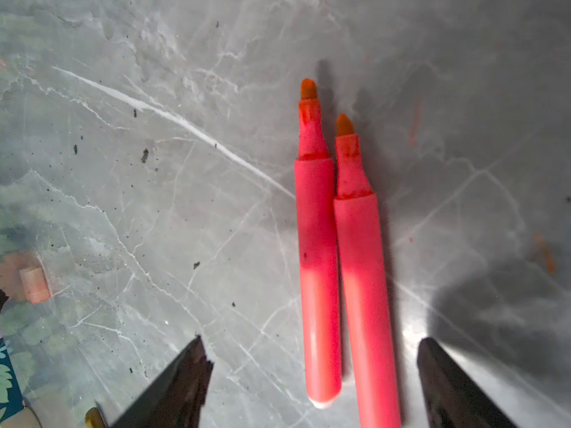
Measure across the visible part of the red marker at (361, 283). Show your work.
Physical span ~ 1.4 cm
Edges: (343, 286), (385, 281)
Span in pixels = sqrt((385 - 343)**2 + (286 - 281)**2) = 42 px
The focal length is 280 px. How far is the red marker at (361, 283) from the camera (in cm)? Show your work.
Depth = focal length * physical span / span in pixels = 280 * 1.4 / 42 = 9.3 cm
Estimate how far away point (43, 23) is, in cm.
21.4
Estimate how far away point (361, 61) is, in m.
0.097
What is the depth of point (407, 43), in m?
0.089
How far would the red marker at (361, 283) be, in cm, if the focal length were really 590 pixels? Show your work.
Depth = focal length * physical span / span in pixels = 590 * 1.4 / 42 = 19.7 cm
